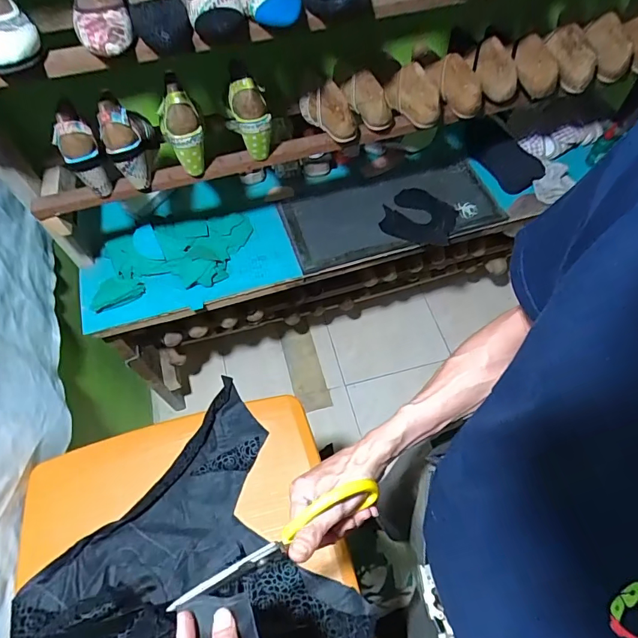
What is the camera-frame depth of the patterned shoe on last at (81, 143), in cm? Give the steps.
Edge pixels: (56, 108), (109, 195)
Actual span parallel to the image plane: about 18.9 cm
Span in the image = sqrt((109 - 56)^2 + (195 - 108)^2) = 102 px
Focal length: about 440 px
Distance from the camera = focal length * actual span / span in the image = 440 * 18.9 / 102 = 81.5 cm
